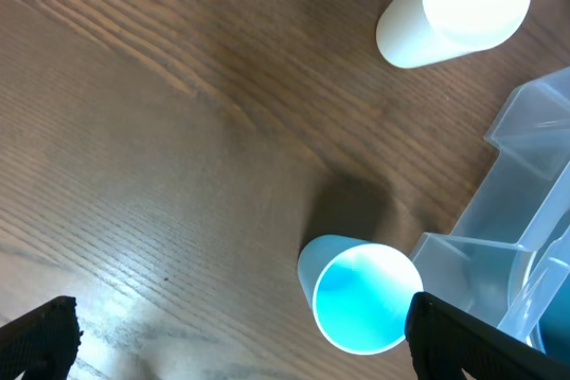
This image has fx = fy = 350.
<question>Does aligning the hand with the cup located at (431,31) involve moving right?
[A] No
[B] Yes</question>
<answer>[B] Yes</answer>
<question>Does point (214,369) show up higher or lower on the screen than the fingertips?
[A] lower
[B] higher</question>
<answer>[A] lower</answer>
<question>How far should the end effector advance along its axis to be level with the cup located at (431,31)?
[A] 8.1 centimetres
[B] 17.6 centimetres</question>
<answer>[B] 17.6 centimetres</answer>
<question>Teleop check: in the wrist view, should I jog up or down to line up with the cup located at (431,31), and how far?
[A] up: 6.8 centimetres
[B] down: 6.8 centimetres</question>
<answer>[A] up: 6.8 centimetres</answer>
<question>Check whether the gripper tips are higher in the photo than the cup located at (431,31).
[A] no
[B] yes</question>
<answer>[A] no</answer>
